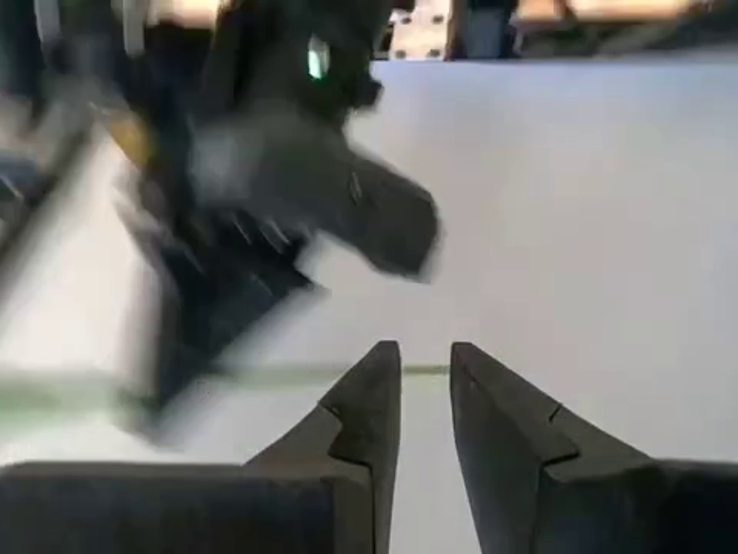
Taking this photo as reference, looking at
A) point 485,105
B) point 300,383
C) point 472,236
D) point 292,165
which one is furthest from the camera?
point 485,105

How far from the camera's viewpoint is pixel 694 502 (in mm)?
35

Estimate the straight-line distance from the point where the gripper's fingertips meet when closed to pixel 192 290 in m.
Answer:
0.090

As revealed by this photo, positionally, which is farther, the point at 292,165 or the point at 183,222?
the point at 183,222

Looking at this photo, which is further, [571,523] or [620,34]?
[620,34]

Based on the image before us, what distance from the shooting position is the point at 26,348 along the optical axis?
1.214ft

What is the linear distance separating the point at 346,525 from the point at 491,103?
411 mm

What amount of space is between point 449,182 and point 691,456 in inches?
8.98

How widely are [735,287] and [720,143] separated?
0.380 feet

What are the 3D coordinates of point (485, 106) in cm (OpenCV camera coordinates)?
(9.4, -13.8, 40.1)

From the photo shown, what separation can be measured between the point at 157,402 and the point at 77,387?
0.703ft

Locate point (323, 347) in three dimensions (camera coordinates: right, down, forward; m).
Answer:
(-0.029, 0.045, 0.320)

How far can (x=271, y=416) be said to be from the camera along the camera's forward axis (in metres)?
0.303

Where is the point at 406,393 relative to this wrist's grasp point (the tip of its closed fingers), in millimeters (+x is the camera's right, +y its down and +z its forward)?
(9, 48, 184)

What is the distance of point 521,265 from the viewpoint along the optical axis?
32.0 centimetres

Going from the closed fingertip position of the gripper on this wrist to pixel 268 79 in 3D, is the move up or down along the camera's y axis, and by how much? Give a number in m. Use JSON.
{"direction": "up", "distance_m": 0.082}

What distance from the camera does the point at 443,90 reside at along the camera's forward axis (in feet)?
1.385

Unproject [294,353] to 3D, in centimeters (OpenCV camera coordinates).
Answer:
(-4.8, 4.9, 32.2)

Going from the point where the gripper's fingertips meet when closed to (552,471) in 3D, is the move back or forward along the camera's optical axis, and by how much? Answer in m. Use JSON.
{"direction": "back", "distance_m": 0.052}

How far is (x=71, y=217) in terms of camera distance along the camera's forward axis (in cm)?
43.4

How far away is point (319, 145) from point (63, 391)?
0.327 m

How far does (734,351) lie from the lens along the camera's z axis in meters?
0.266

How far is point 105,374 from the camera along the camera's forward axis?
34.4cm

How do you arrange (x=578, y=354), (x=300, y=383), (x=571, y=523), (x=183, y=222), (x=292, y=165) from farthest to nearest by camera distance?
(x=300, y=383) > (x=578, y=354) > (x=183, y=222) > (x=292, y=165) > (x=571, y=523)

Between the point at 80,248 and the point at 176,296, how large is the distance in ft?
1.005

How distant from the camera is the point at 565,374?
0.278 m

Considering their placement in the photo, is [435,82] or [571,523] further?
[435,82]
